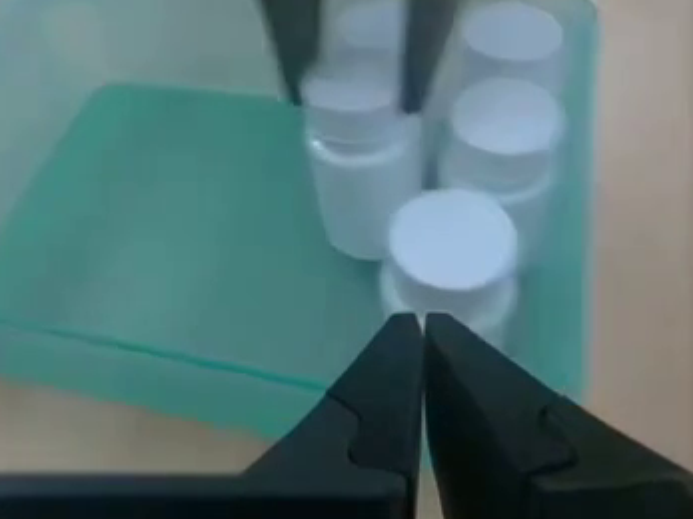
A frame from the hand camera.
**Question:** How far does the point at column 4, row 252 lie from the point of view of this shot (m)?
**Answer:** 0.282 m

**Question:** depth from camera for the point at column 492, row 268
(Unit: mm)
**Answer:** 174 mm

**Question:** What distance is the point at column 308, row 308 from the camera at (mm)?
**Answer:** 252 mm

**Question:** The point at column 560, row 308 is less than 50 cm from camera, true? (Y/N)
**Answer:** Y

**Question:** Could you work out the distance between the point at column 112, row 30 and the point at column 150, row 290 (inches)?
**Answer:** 5.7 in

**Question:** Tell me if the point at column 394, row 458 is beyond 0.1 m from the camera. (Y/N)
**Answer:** N

